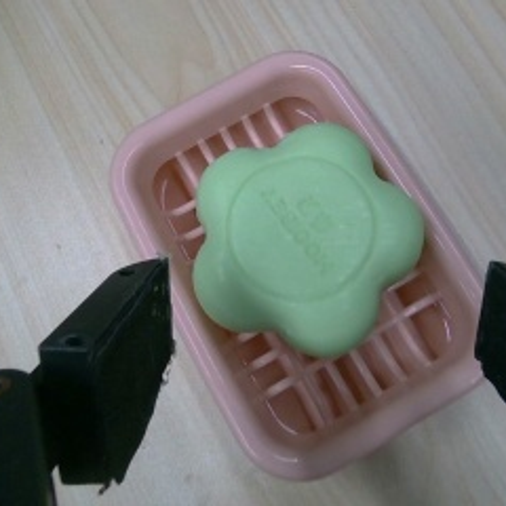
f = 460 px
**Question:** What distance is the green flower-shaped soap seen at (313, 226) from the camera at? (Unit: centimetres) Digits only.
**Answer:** 11.8

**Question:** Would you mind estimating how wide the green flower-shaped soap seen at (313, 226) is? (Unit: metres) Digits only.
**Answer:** 0.060

